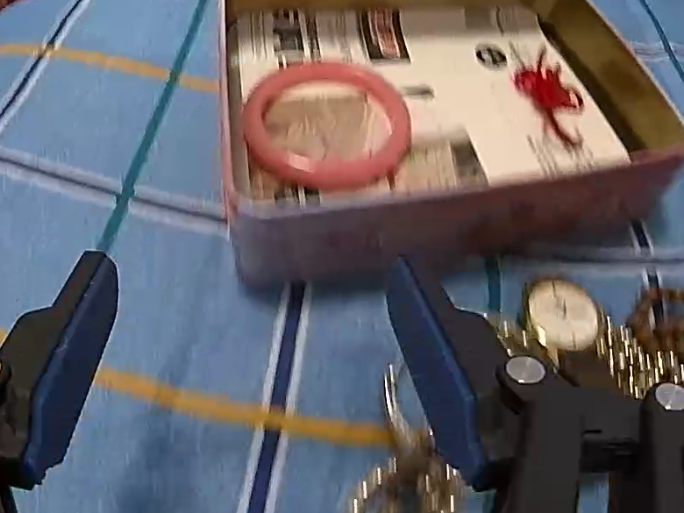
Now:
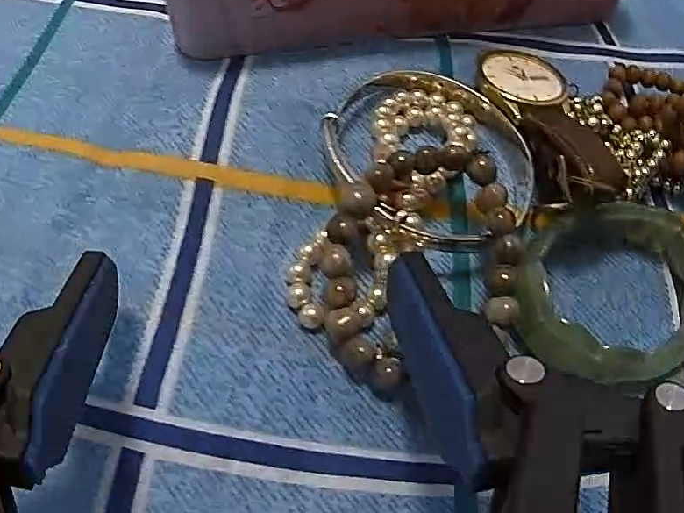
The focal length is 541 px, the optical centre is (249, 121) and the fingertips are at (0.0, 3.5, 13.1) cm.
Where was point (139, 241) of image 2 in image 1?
[215, 480]
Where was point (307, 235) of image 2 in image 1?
[363, 472]
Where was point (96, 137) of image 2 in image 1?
[167, 377]
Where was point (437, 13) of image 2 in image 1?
[489, 243]
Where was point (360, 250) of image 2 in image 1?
[411, 497]
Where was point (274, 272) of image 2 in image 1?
[334, 505]
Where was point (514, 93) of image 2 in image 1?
[555, 334]
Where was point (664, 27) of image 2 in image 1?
out of view
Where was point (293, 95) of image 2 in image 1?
[352, 339]
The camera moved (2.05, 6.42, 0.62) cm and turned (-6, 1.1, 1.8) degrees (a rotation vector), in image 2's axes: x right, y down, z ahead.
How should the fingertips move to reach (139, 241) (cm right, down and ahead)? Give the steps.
Same point in image 1: (215, 480)
Lens distortion: too large to triangulate
Depth ≈ 14.5 cm
Right of the camera = (x - centre x) × depth / focal length = (139 - 249) × 14.5 / 541 = -2.9 cm
Down from the camera = (y - centre y) × depth / focal length = (241 - 121) × 14.5 / 541 = 3.2 cm
Offset = (right, down, depth) - fingertips = (-2.9, 3.2, 14.5) - (0.0, 3.5, 13.1) = (-2.9, -0.3, 1.4) cm
Would the fingertips close on that exact spot? maybe
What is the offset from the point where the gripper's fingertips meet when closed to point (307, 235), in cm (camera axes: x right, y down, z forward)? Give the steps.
Same point in image 1: (363, 472)
Lens distortion: too large to triangulate
Depth ≈ 14.7 cm
Right of the camera = (x - centre x) × depth / focal length = (307 - 249) × 14.7 / 541 = 1.6 cm
Down from the camera = (y - centre y) × depth / focal length = (235 - 121) × 14.7 / 541 = 3.1 cm
Offset = (right, down, depth) - fingertips = (1.6, 3.1, 14.7) - (0.0, 3.5, 13.1) = (1.6, -0.4, 1.6) cm
Would the fingertips close on that exact spot? no
